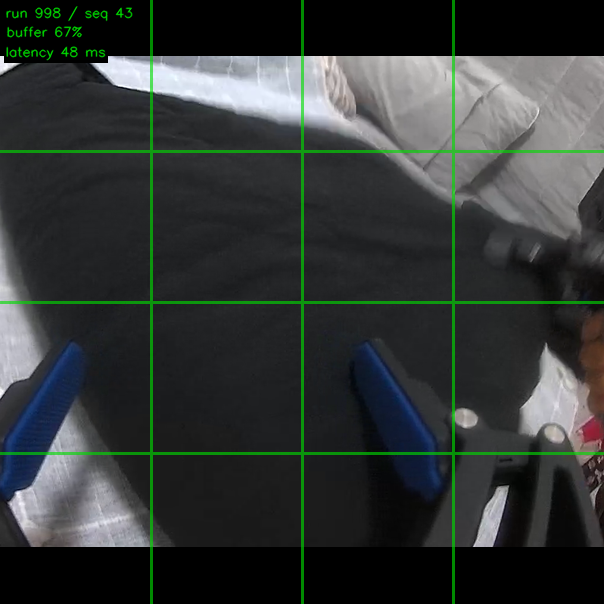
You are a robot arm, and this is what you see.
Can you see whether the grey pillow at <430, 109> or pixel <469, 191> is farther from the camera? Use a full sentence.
Of the grey pillow at <430, 109> and pixel <469, 191>, the one farther from the camera is pixel <469, 191>.
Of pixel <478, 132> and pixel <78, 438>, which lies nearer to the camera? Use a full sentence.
The nearer to the camera, of pixel <478, 132> and pixel <78, 438>, is pixel <78, 438>.
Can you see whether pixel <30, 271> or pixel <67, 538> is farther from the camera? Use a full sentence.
For pixel <30, 271> versus pixel <67, 538>, the deeper object is pixel <30, 271>.
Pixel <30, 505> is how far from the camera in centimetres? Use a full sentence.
Pixel <30, 505> lies at roughly 10.9 cm from the camera.
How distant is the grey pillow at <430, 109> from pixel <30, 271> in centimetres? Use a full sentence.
The direct distance between pixel <30, 271> and the grey pillow at <430, 109> works out to 98.3 cm.
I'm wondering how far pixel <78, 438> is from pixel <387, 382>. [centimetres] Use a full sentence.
In the real scene, pixel <387, 382> and pixel <78, 438> are separated by 14.0 cm, point to point.
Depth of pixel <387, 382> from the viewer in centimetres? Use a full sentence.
The distance from the camera to pixel <387, 382> is 10.6 cm.
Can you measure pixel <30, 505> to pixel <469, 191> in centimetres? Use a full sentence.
The estimated distance from pixel <469, 191> to pixel <30, 505> is 114.1 cm.
